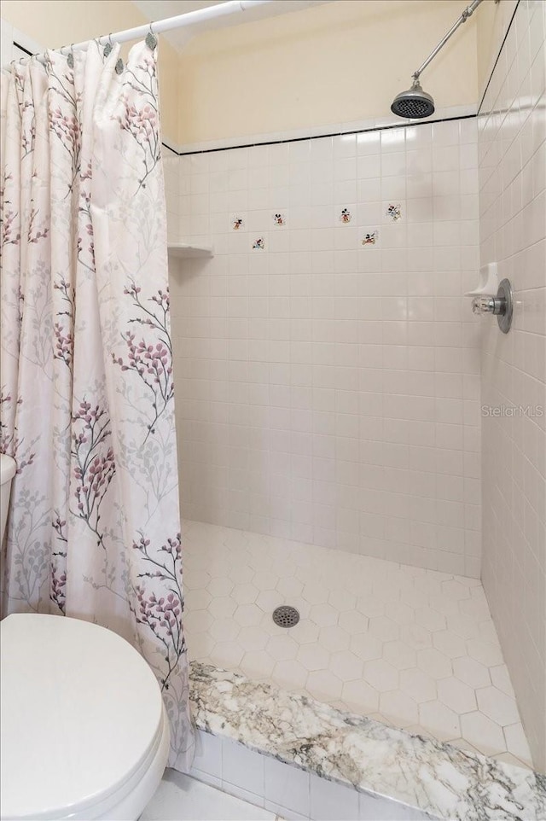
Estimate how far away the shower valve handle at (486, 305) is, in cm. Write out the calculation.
Opposite edges: (471, 303), (506, 308)
Actual span ≈ 9.8 cm
Span in pixels = √((506 − 471)² + (308 − 303)²) = 35 px
Focal length ≈ 450 px
Distance = focal length × actual span ÷ span in pixels = 450 × 9.8 ÷ 35 = 126.0 cm
